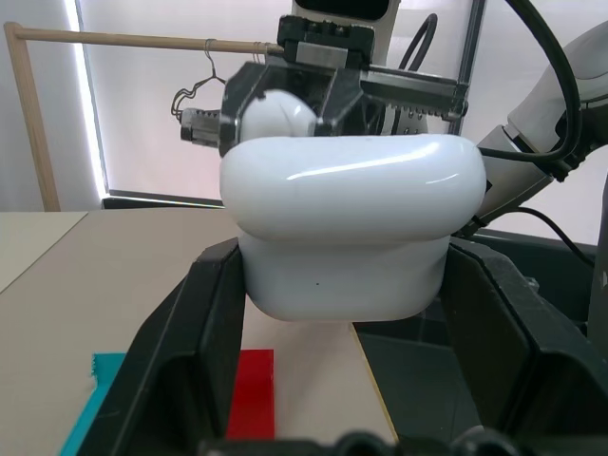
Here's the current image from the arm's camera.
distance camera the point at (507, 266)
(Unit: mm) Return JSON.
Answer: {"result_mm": 78}
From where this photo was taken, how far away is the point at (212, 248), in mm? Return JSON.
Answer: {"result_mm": 94}
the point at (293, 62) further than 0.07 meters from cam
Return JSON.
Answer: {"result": true}
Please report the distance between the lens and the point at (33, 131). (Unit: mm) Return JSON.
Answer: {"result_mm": 854}
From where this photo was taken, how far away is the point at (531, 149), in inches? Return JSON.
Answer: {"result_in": 11.3}
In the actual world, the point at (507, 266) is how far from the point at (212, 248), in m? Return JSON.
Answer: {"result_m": 0.068}
